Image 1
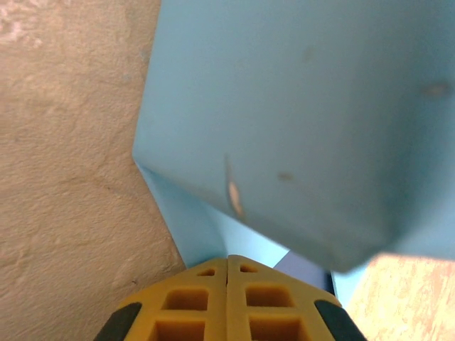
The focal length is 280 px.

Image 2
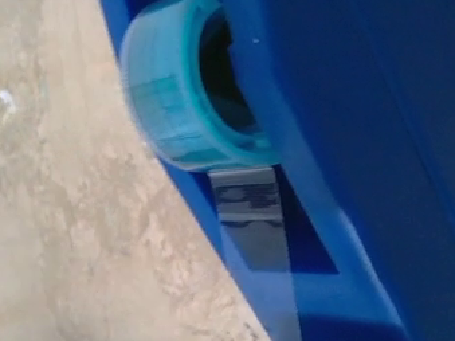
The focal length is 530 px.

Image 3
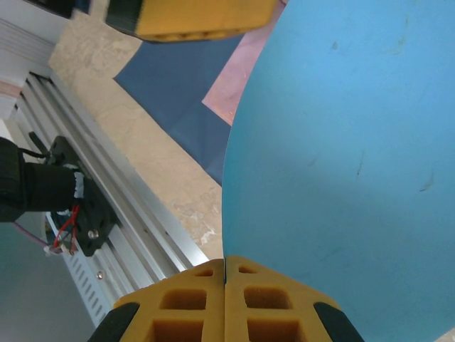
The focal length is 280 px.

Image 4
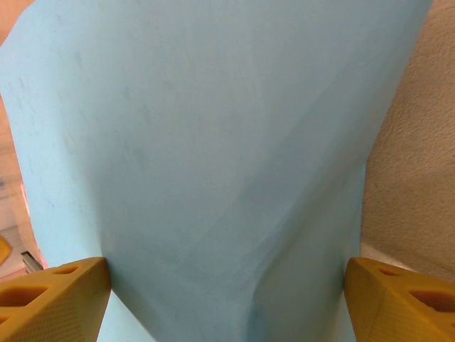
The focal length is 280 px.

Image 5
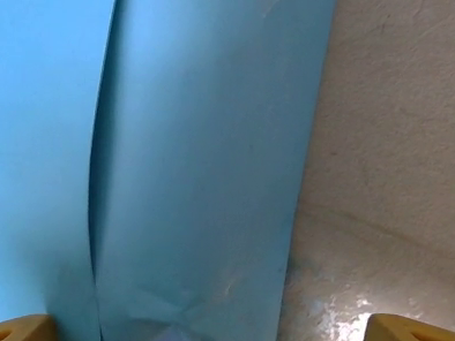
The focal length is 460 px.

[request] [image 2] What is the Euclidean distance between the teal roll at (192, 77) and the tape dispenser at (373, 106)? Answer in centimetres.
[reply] roughly 3.6 centimetres
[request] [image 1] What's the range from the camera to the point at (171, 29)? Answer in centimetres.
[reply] roughly 7.2 centimetres
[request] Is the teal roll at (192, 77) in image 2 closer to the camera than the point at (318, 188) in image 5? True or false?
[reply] true
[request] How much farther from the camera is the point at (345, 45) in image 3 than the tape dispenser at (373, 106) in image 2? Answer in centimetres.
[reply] 4.0 centimetres
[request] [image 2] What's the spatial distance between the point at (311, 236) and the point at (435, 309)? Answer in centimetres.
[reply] roughly 3.0 centimetres
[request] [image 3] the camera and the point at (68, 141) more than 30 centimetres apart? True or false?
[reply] true
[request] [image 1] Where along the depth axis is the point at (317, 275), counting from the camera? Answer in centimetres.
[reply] roughly 13.1 centimetres
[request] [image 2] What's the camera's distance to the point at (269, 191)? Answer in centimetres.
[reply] roughly 10.5 centimetres
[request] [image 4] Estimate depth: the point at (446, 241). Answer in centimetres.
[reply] roughly 8.6 centimetres
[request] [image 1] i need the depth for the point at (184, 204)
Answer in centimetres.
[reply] roughly 8.4 centimetres
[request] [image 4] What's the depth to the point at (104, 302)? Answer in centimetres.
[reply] roughly 9.1 centimetres
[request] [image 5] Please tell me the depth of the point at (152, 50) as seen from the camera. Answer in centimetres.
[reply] roughly 6.5 centimetres
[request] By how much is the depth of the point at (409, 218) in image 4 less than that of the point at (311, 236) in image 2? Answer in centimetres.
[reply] 2.4 centimetres
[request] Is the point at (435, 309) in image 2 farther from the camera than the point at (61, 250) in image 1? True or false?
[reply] true
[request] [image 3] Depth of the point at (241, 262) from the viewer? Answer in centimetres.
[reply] roughly 8.7 centimetres
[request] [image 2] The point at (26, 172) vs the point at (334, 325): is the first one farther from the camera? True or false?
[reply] true
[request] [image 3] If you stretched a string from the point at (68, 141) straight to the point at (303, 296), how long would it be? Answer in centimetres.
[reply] roughly 44.9 centimetres
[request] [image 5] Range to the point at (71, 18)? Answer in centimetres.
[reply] roughly 6.8 centimetres
